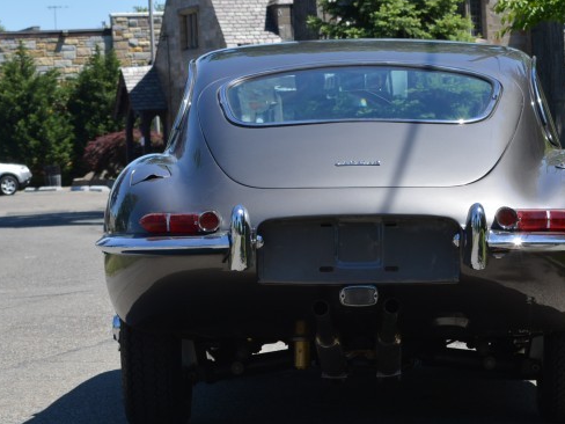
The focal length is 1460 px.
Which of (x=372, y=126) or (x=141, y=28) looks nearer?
(x=372, y=126)

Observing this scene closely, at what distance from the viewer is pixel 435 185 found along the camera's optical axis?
5.75m

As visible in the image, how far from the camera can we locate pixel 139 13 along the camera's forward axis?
57.4 meters

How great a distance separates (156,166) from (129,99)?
44.2 metres

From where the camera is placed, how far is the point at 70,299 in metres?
13.3

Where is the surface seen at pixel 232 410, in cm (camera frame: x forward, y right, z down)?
(726, -25, 98)

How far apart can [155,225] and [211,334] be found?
51 cm

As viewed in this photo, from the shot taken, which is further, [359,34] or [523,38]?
[523,38]

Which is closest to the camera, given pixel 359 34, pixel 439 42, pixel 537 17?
pixel 439 42

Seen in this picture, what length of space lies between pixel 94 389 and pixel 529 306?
3032 mm

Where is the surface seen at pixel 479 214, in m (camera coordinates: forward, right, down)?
(5.63, 0.76, 0.01)

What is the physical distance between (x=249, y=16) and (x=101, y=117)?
9575mm

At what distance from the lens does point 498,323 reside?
5866 millimetres

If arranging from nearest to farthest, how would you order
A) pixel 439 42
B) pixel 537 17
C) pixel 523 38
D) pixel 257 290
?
pixel 257 290 → pixel 439 42 → pixel 537 17 → pixel 523 38

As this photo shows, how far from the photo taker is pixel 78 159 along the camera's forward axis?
5462cm

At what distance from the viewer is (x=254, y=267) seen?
5.72 m

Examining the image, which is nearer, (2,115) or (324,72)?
(324,72)

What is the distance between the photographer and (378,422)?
6803 mm

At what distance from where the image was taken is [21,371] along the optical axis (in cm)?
889

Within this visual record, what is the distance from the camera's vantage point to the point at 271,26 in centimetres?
4695

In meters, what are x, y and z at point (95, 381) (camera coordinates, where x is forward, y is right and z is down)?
(8.32, -1.05, 0.95)

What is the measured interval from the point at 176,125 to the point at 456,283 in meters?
1.71

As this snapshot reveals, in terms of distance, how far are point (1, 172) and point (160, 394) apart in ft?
142
